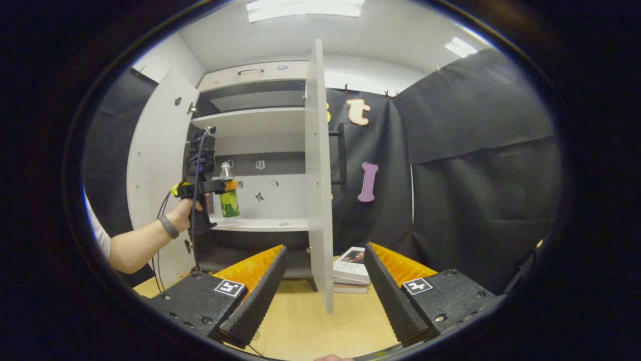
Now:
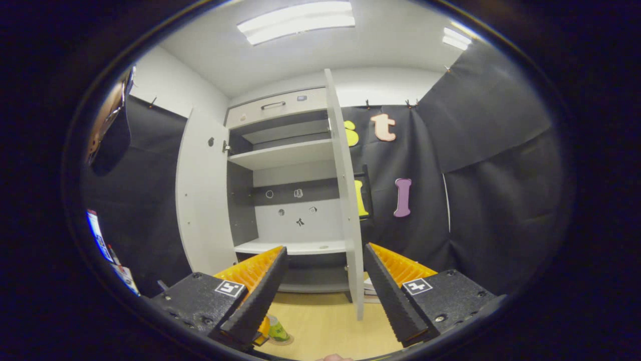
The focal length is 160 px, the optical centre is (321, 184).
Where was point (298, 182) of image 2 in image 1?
[262, 153]
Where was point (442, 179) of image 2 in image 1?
[410, 169]
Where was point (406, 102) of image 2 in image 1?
[385, 92]
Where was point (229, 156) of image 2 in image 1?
[193, 118]
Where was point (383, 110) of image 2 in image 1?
[361, 95]
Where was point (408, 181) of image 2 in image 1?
[375, 167]
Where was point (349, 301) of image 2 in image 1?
[313, 289]
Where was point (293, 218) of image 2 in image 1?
[252, 192]
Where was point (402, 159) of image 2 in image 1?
[372, 144]
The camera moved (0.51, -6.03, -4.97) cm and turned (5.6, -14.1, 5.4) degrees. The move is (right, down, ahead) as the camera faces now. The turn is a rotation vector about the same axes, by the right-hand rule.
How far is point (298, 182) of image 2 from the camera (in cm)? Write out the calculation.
In image 1: (262, 153)
Lens distortion: small
Corrected for the turn = (262, 153) rotated by (-5.6, 14.1, -5.4) degrees = (302, 174)
Parallax in y = 174 - 182 = -8 px, too small to triangulate
Depth ~ 86.6 cm
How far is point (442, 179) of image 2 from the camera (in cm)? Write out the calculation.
In image 1: (410, 169)
Lens distortion: too large to triangulate
Depth ~ 92.9 cm
